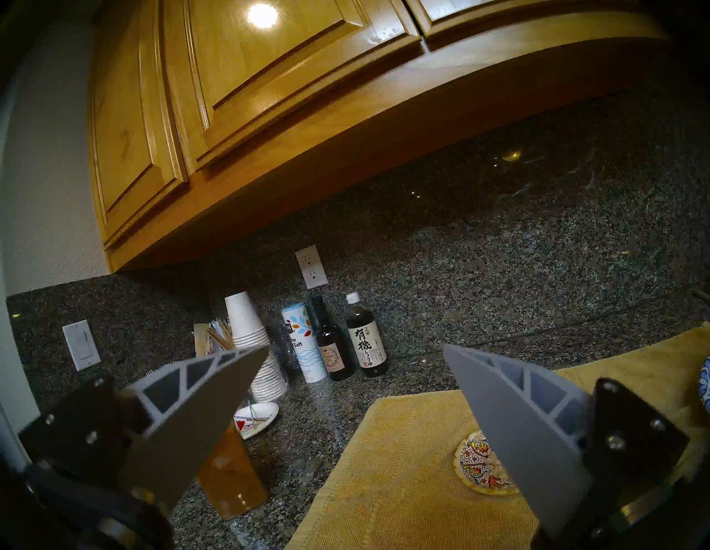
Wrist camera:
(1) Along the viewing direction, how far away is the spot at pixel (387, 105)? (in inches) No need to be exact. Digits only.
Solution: 13
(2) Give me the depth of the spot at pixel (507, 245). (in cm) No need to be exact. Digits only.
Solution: 56
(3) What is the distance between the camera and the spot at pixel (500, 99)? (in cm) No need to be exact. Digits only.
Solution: 39
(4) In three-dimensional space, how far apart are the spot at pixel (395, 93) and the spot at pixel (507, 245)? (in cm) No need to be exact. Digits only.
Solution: 40
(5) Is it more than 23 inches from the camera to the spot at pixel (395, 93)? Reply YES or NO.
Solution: NO.
